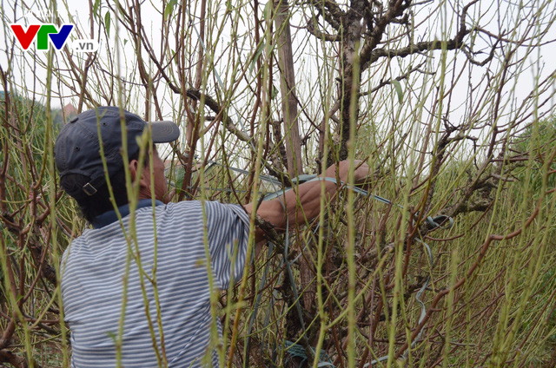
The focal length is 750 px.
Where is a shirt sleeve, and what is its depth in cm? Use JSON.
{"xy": [227, 240], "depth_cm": 148.9}
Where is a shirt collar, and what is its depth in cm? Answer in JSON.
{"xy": [122, 213], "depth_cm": 147.9}
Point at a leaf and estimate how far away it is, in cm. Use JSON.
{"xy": [256, 56], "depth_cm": 148.7}
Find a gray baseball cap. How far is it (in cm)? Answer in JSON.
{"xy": [88, 145], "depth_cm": 149.7}
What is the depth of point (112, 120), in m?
1.514
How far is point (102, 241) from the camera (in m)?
1.454
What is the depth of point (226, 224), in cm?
147.9
